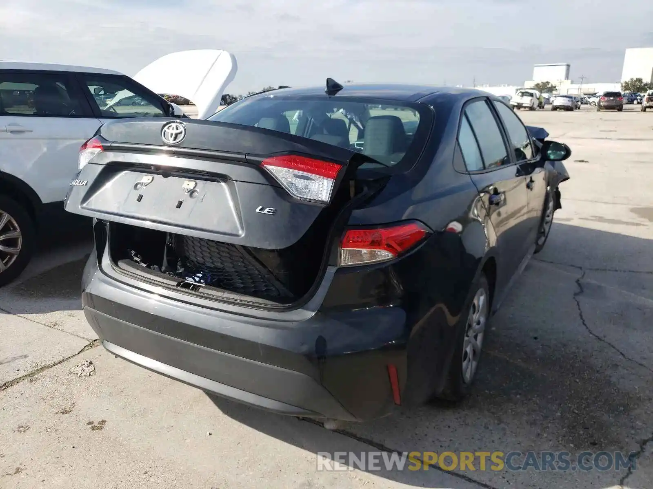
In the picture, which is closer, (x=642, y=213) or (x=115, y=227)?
(x=115, y=227)

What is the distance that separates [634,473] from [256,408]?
1.69 meters

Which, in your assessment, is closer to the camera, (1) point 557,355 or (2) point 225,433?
(2) point 225,433

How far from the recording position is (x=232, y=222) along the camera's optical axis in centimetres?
204

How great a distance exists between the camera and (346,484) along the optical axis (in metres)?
2.33

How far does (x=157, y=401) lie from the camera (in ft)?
9.43

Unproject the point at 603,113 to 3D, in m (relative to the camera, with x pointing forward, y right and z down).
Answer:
(38.66, 19.66, -9.29)

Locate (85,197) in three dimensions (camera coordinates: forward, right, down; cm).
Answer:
(243, -107, -21)

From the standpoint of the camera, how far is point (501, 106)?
397cm

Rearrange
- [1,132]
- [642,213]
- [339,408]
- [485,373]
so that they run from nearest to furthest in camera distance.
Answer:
[339,408] → [485,373] → [1,132] → [642,213]

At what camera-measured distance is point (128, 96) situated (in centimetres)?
553

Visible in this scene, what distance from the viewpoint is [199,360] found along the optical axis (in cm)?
225

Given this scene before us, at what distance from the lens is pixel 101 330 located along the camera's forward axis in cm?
260

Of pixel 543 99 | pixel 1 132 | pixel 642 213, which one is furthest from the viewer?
pixel 543 99

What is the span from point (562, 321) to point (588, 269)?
1452mm

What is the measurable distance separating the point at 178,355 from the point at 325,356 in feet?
2.24

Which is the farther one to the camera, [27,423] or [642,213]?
[642,213]

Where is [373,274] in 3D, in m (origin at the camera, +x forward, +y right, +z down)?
(2.05, 0.18, 0.11)

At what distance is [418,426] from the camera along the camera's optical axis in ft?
8.91

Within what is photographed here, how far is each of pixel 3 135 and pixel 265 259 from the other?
3.25 meters

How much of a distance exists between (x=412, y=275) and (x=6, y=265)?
146 inches

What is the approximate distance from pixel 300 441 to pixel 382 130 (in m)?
1.58

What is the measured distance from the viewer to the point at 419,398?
228cm
